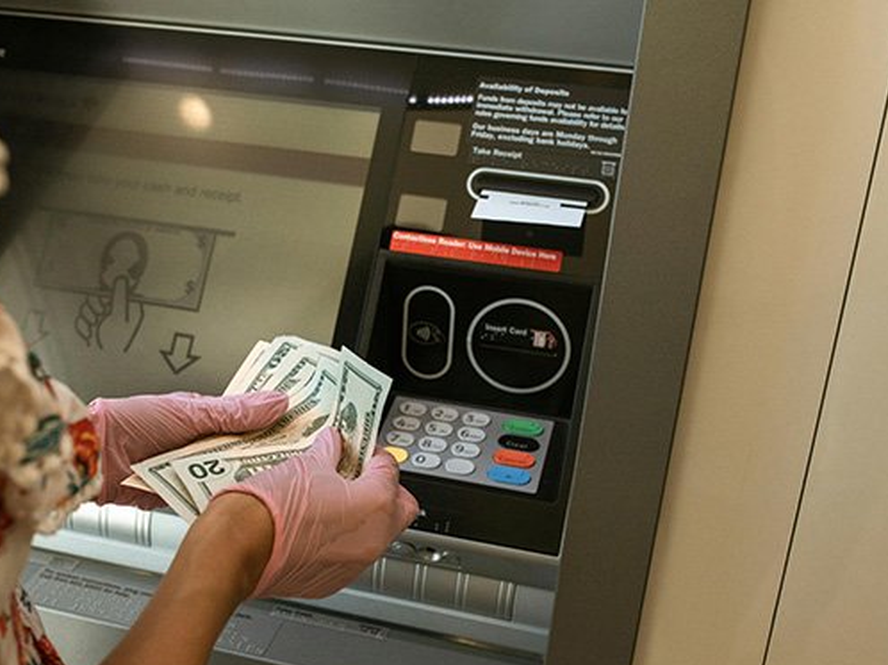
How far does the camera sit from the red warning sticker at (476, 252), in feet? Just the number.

4.6

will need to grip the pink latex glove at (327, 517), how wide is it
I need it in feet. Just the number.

0.3

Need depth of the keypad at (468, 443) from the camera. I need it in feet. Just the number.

4.5

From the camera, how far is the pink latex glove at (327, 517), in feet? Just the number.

4.1

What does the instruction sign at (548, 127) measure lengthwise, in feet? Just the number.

0.4

